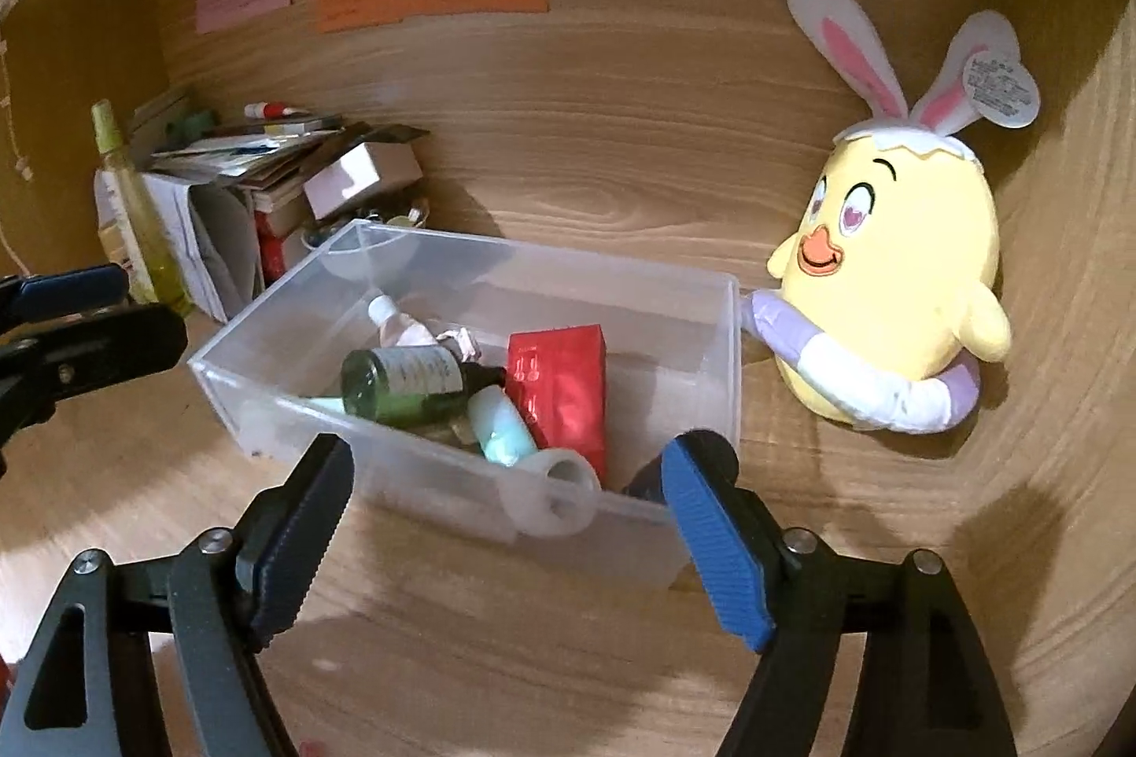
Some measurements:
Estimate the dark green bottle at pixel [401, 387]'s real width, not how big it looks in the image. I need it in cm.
About 3.8cm
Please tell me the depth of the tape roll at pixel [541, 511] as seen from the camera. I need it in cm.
About 17.3cm
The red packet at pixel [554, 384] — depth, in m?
About 0.264m
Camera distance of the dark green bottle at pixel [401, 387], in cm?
About 21.7cm
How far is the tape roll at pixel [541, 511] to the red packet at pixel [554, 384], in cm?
About 10.0cm
